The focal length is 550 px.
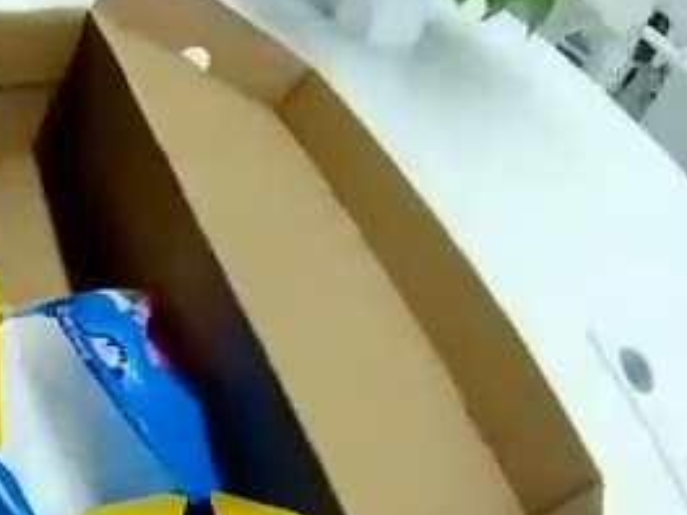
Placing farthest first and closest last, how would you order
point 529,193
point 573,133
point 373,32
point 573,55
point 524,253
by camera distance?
1. point 573,55
2. point 573,133
3. point 373,32
4. point 529,193
5. point 524,253

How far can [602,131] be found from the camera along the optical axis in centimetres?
72.7

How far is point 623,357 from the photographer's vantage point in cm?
37.5

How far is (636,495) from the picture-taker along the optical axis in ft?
0.951

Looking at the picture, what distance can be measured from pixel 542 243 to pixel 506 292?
9.0cm

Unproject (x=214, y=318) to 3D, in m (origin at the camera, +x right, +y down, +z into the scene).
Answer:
(-0.037, 0.018, 0.156)

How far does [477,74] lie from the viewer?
25.53 inches

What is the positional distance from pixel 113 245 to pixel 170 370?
79 millimetres

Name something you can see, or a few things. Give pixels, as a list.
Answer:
- box lid (378,323)

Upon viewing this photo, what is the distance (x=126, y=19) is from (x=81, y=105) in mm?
53

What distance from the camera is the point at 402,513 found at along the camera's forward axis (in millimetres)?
141

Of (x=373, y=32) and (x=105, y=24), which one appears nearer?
(x=105, y=24)

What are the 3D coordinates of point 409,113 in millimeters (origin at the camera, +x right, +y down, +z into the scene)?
(64, -128, 485)

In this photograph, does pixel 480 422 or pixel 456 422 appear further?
pixel 480 422

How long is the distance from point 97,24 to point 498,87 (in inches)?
21.00

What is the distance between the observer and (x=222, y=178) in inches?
7.90

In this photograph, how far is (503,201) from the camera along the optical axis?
0.444 metres

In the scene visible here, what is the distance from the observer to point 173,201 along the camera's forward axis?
6.83 inches
